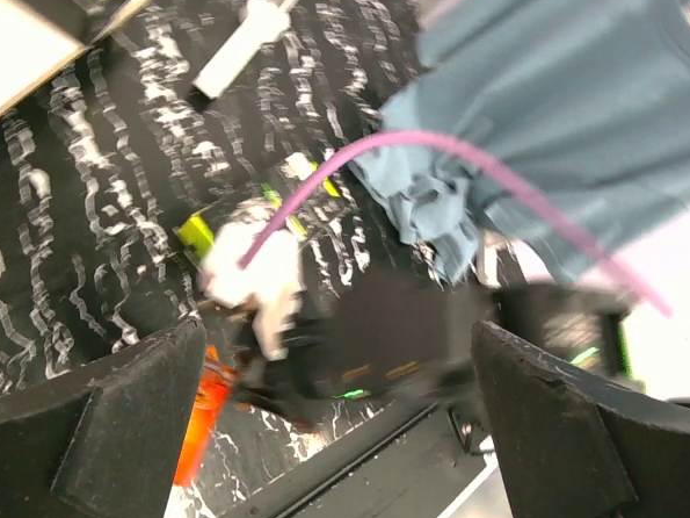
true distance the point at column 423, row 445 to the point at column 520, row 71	21.7 inches
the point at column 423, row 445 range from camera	24.2 inches
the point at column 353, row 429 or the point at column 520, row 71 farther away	The point at column 520, row 71
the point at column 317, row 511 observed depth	19.5 inches
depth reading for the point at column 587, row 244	25.8 inches
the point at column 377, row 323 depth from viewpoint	8.3 inches
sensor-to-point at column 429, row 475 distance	23.8 inches
